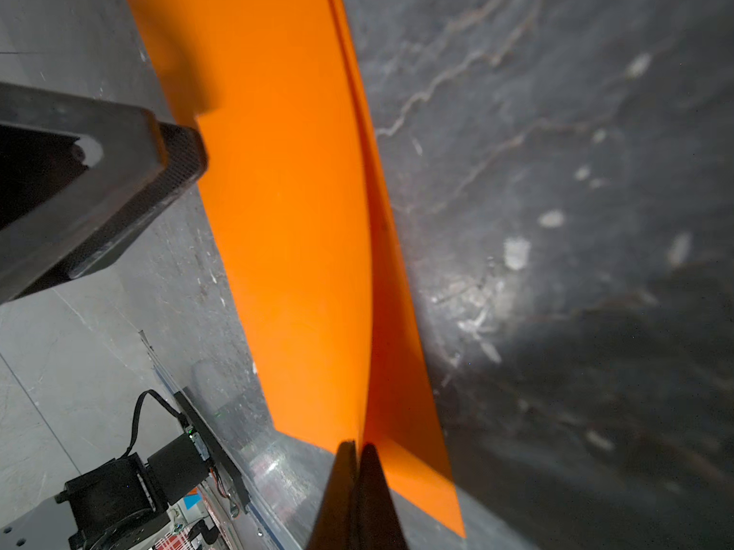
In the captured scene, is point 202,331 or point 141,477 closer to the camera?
point 202,331

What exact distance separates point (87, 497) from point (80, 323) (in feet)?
1.116

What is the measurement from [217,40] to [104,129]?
37 mm

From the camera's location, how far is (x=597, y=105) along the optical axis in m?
0.040

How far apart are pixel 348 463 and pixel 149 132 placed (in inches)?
3.89

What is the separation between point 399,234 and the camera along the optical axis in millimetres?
69

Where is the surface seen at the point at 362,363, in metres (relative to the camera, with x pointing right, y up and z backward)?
(-0.002, -0.025, -0.096)

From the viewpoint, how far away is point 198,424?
41.9 cm

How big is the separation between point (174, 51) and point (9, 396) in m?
0.702

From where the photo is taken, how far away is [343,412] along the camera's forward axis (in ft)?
0.378

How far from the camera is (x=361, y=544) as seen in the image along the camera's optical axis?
0.200 feet

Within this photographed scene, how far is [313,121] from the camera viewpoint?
7.2 cm

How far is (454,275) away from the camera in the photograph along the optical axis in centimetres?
6.3

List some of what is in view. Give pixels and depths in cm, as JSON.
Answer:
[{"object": "folded paper", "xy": [287, 235], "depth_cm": 9.7}]

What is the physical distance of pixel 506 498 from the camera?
0.077 m

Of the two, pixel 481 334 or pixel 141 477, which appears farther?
pixel 141 477

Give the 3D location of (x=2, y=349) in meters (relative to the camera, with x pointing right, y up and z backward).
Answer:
(-0.571, -0.109, -0.491)

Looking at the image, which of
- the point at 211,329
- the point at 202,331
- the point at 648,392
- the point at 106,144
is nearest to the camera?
the point at 648,392
